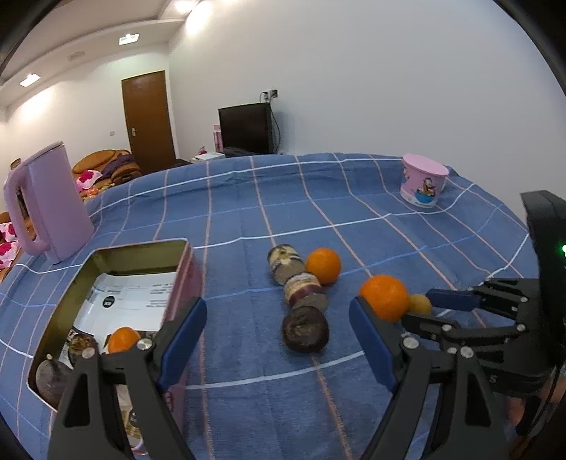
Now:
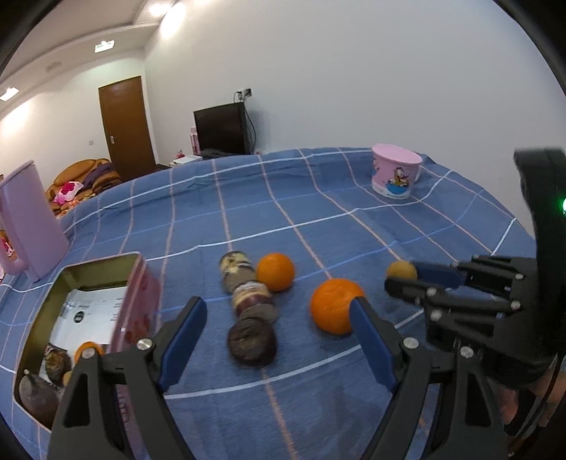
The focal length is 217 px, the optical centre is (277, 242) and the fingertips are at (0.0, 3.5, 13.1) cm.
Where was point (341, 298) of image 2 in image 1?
[387, 291]
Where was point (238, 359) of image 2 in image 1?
[292, 346]
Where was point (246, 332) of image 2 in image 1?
[302, 319]
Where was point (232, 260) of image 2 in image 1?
[283, 253]
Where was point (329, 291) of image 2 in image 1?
[377, 284]
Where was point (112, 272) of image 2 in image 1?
[147, 258]
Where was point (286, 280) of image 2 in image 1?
[334, 274]
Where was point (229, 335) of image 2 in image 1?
[283, 323]
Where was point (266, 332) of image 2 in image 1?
[321, 320]
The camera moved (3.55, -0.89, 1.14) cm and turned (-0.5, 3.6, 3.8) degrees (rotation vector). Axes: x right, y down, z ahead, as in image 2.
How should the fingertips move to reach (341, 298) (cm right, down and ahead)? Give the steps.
In image 1: (387, 291)
Lens distortion: too large to triangulate
Estimated depth: about 15.1 cm
Right of the camera: about 4.8 cm
Down from the camera: about 4.2 cm
Offset = (right, down, depth) - fingertips = (4.8, 4.2, 15.1) - (0.0, 3.5, 13.1) = (4.8, 0.7, 2.0) cm
Between the fingers? no
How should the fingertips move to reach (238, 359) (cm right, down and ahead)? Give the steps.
In image 1: (292, 346)
Lens distortion: too large to triangulate
Estimated depth: about 13.5 cm
Right of the camera: about -2.7 cm
Down from the camera: about 8.3 cm
Offset = (right, down, depth) - fingertips = (-2.7, 8.3, 13.5) - (0.0, 3.5, 13.1) = (-2.7, 4.8, 0.4) cm
Between the fingers? no
